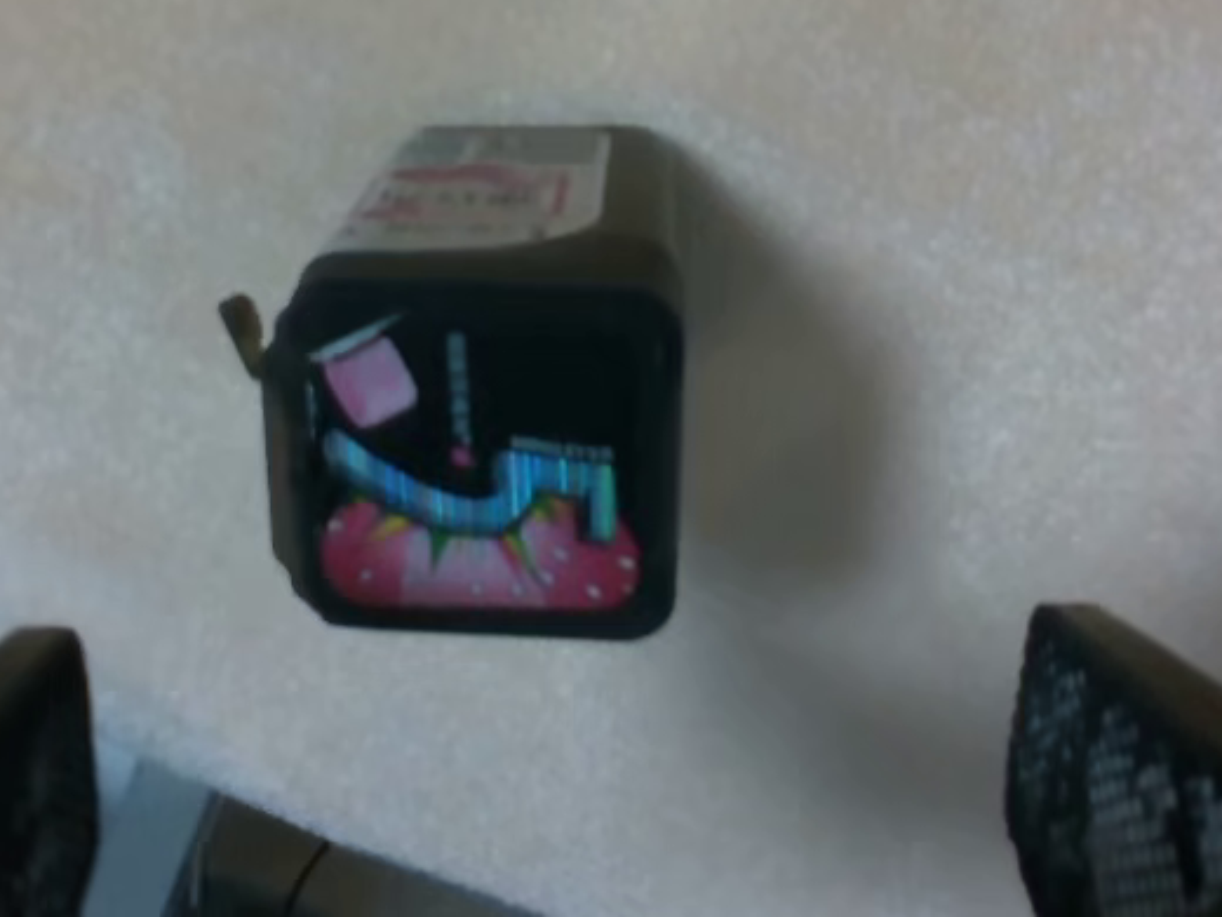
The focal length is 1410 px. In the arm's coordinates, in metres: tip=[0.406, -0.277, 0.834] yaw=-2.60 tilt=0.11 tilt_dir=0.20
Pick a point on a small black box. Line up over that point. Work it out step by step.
Small black box: at (473, 473)
Going straight down, the gripper lands at: (568, 552)
Error right in the image ≈ -0.010 m
Error up in the image ≈ 0.008 m
Image right, in the arm's axes = (cos(yaw), sin(yaw)) = (cos(-2.60), sin(-2.60)) = (-0.857, -0.516)
Image up, in the arm's axes = (-sin(yaw), cos(yaw)) = (0.516, -0.857)
Move = error right × image right + error up × image up = -0.010 × (-0.857, -0.516) + 0.008 × (0.516, -0.857) = (0.013, -0.002) m
Goal = tip + move = (0.406, -0.277) + (0.013, -0.002) = (0.419, -0.279) m
Length of the move = √(0.013² + (-0.002)²) = 0.013 m
Lined up before moving (within 0.02 m)? 0.013 < 0.02, so yes
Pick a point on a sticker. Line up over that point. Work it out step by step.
Sticker: at (464, 189)
Going straight down, the gripper lands at: (568, 552)
Error right in the image ≈ -0.015 m
Error up in the image ≈ 0.030 m
Image right, in the arm's axes = (cos(yaw), sin(yaw)) = (cos(-2.60), sin(-2.60)) = (-0.857, -0.516)
Image up, in the arm's axes = (-sin(yaw), cos(yaw)) = (0.516, -0.857)
Move = error right × image right + error up × image up = -0.015 × (-0.857, -0.516) + 0.030 × (0.516, -0.857) = (0.028, -0.018) m
Goal = tip + move = (0.406, -0.277) + (0.028, -0.018) = (0.434, -0.295) m
Length of the move = √(0.028² + (-0.018)²) = 0.033 m
Lined up before moving (within 0.02 m)? 0.033 ≥ 0.02, so no
